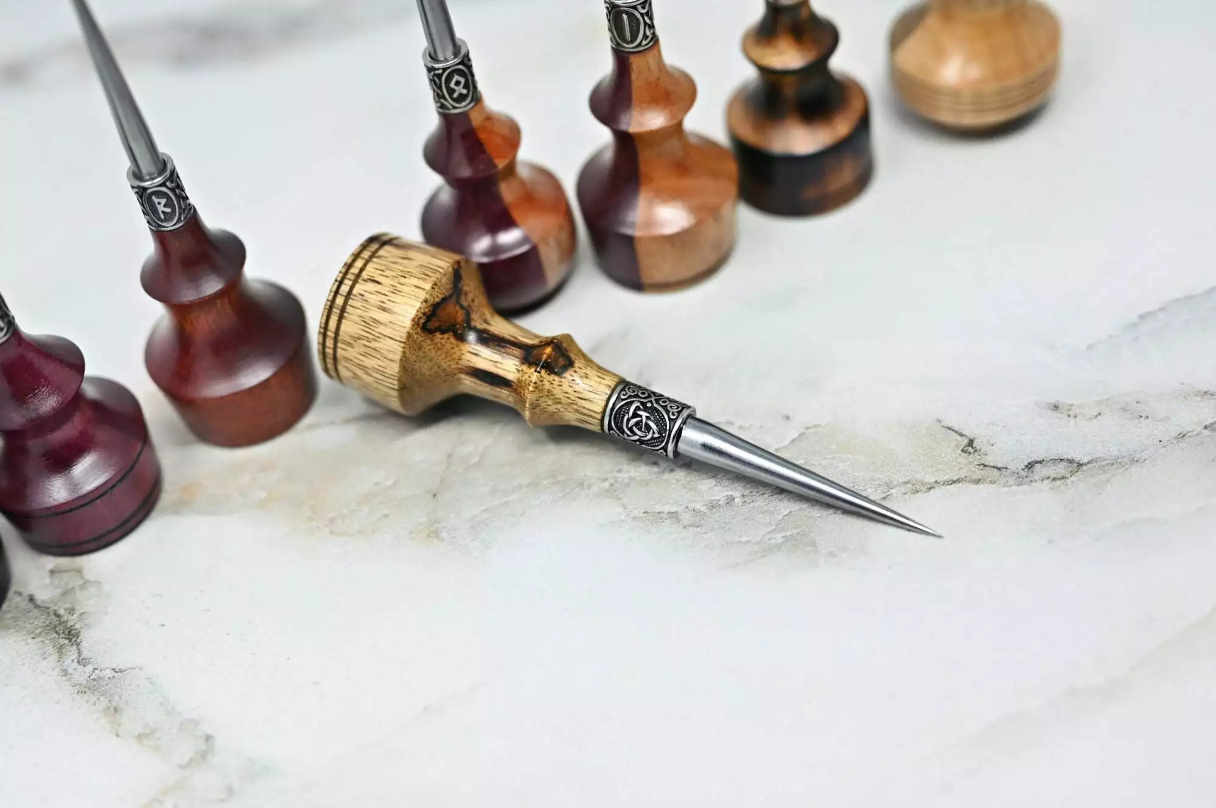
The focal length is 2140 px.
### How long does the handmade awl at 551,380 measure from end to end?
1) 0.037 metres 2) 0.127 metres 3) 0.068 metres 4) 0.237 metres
2) 0.127 metres

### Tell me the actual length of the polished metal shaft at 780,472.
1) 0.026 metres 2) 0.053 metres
2) 0.053 metres

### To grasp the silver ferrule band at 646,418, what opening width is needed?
0.011 metres

